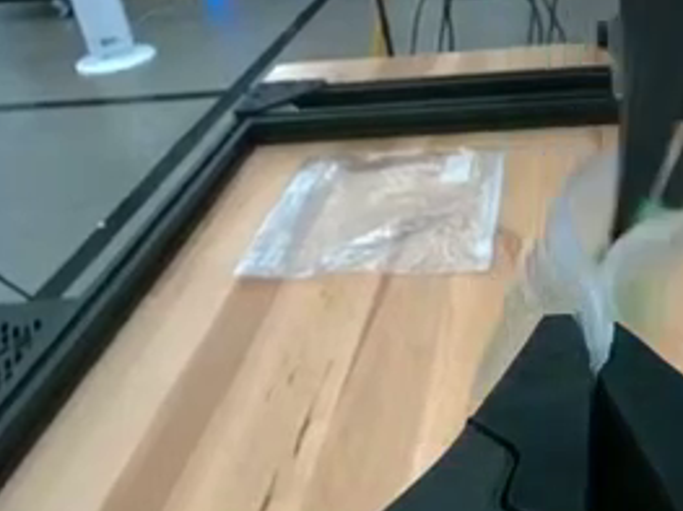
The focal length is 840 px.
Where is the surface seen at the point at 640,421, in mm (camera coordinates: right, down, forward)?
(27, 15, 73)

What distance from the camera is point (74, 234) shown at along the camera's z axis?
7.420ft

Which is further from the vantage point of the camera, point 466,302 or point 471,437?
point 466,302

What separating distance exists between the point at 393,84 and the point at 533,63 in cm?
12.2

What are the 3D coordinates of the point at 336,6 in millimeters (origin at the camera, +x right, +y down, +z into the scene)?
(-14, -1049, 3574)

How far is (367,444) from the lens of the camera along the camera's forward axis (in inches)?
14.96

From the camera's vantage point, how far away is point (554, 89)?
0.63 m

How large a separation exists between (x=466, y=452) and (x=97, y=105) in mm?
3133

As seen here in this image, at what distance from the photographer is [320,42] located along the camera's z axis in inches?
125.68

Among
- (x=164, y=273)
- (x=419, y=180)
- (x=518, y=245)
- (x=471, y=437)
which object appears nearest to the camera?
(x=471, y=437)

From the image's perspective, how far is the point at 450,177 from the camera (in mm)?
574

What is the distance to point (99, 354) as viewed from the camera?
48.4 centimetres

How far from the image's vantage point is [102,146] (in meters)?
2.74

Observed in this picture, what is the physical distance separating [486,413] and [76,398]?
1.341ft

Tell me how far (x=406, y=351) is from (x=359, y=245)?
0.11 meters

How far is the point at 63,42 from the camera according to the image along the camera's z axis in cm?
376.2

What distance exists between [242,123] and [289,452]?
13.86 inches

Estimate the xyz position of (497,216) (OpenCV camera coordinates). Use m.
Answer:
(0.098, -0.024, 0.519)

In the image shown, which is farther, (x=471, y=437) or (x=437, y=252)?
(x=437, y=252)

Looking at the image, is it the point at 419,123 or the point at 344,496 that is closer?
the point at 344,496

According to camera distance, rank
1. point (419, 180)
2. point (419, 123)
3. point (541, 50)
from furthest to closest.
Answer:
point (541, 50), point (419, 123), point (419, 180)

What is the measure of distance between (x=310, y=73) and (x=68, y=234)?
5.348 feet

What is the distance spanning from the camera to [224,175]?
2.080ft
